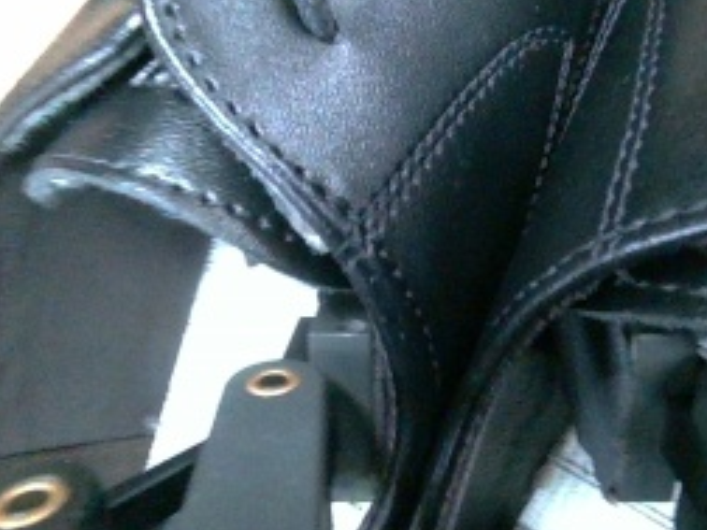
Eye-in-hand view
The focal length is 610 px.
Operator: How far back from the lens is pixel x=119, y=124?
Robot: 0.076 metres
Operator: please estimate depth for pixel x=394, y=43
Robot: 0.083 metres
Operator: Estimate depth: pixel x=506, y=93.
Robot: 0.094 metres
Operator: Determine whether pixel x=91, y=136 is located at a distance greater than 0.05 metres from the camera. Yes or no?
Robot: Yes
